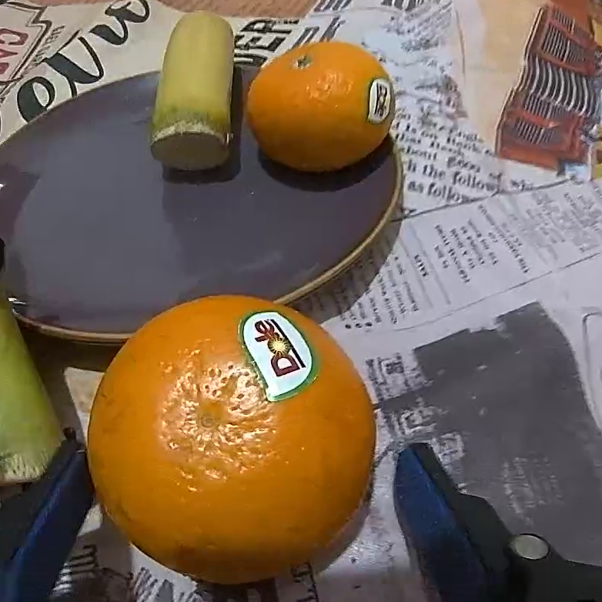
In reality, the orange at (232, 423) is 6.2 centimetres wide.
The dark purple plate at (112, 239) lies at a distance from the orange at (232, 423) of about 12.5 centimetres.
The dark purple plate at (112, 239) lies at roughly 18.7 centimetres from the camera.
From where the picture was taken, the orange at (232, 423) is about 8.7 centimetres away.
